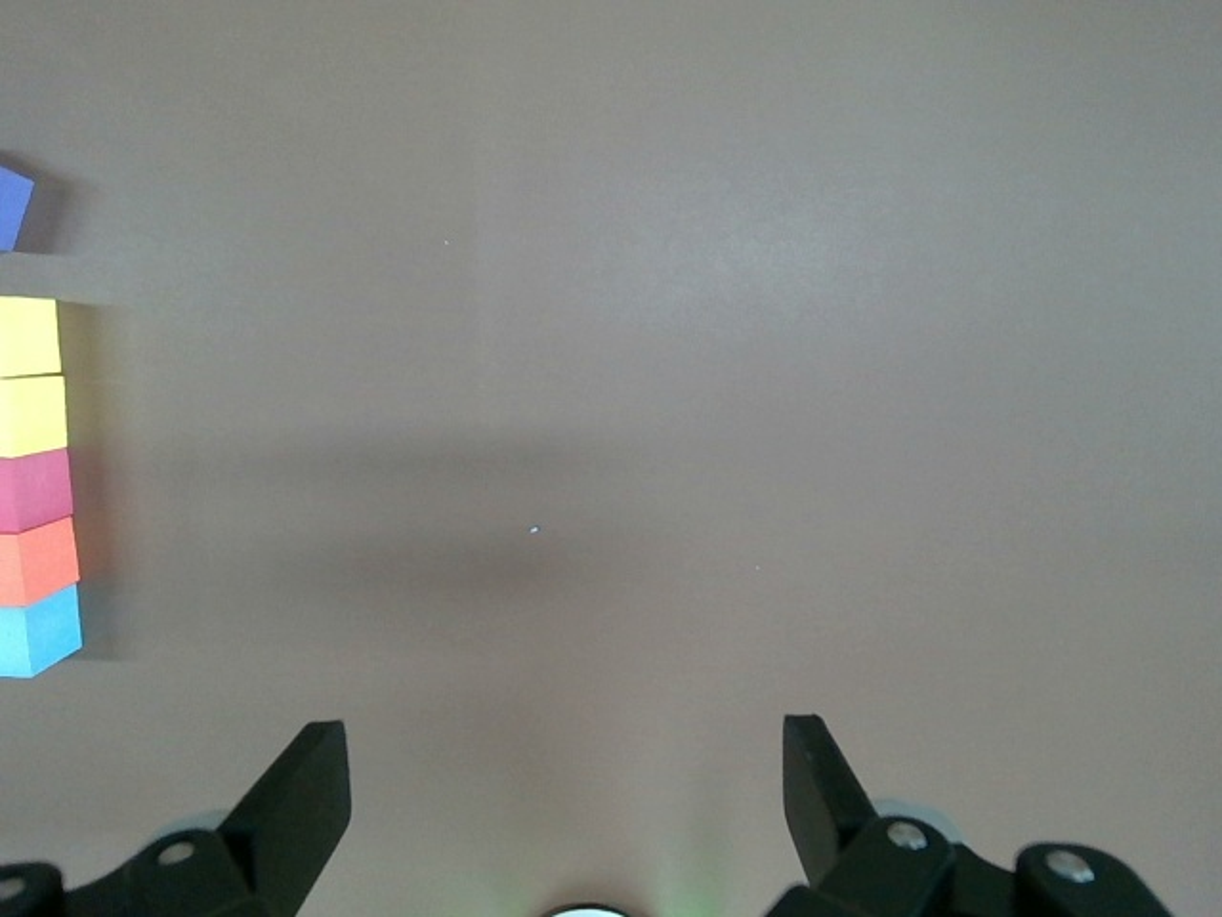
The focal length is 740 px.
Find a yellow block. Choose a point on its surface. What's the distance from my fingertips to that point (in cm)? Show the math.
Where the fingertips would meet: pixel (566, 730), depth: about 16.4 cm
Yellow block: pixel (27, 319), depth: about 57.8 cm
Forward = object depth - fingertip depth = 57.8 - 16.4 = 41.4 cm
Right of the fingertips: about -45.3 cm
Down from the fingertips: about -17.2 cm
Distance = sqrt(forward^2 + right^2 + down^2) = sqrt(41.4^2 + (-45.3)^2 + (-17.2)^2) = 63.7 cm
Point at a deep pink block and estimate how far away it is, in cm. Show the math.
Pixel: (35, 482)
Edge pixels: (30, 454), (38, 527)
Size in pixels = sqrt((38 - 30)^2 + (527 - 454)^2) = 73 px
True size: about 5.9 cm
Depth = focal length * true size / size in pixels = 740 * 5.9 / 73 = 59.8 cm
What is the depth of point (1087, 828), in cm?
68.2
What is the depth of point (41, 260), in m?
0.598
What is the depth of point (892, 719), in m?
0.665
